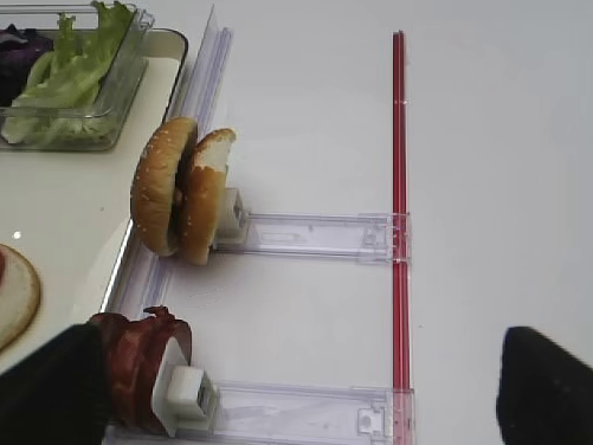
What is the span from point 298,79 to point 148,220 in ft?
0.724

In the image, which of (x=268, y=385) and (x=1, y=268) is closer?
(x=268, y=385)

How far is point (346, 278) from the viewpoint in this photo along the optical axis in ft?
1.263

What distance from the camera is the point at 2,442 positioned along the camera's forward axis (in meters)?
0.083

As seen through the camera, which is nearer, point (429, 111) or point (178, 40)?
point (429, 111)

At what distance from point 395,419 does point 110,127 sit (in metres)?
0.303

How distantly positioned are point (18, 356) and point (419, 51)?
0.397 meters

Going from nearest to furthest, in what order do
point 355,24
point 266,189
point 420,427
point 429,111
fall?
point 420,427
point 266,189
point 429,111
point 355,24

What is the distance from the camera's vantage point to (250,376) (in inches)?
13.82

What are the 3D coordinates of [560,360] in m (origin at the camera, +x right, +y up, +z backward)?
(0.045, -0.024, -0.100)

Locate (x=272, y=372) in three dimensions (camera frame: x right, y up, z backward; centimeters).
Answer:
(-1.4, -9.0, -35.2)

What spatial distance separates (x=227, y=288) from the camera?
15.26 inches

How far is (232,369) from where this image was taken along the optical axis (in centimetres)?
35.4

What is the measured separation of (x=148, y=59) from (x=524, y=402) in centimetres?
48.8

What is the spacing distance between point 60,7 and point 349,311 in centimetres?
38.2

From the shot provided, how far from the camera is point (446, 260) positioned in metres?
0.387

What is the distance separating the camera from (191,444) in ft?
1.088

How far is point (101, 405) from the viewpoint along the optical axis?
0.117 m

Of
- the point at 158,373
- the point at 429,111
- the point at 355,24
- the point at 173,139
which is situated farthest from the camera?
the point at 355,24

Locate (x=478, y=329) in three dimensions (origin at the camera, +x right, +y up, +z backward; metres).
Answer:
(0.112, -0.066, -0.358)

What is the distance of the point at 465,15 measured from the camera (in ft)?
1.763

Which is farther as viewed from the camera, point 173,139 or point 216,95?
point 216,95

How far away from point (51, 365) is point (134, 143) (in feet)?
1.284
